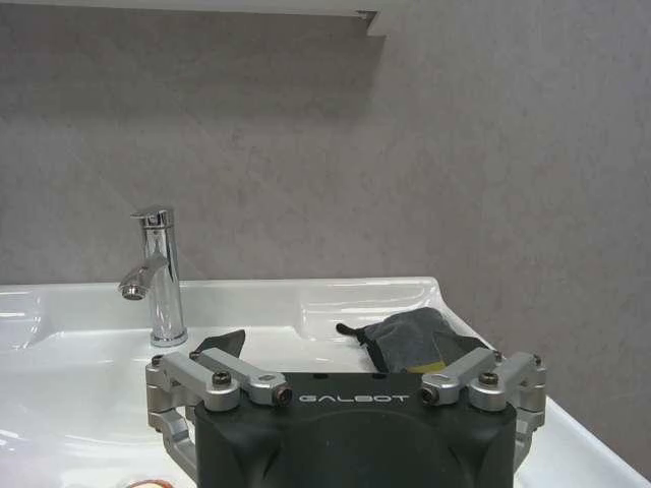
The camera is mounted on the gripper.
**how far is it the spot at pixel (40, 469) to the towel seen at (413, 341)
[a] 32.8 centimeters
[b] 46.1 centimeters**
[b]

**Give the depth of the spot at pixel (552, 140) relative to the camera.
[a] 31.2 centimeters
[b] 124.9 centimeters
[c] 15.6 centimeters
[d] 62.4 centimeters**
[d]

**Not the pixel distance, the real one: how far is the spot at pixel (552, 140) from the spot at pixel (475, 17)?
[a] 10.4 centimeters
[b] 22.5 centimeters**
[b]

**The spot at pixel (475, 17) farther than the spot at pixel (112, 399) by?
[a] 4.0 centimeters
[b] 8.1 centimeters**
[b]

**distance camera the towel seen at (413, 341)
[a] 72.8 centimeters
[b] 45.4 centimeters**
[b]

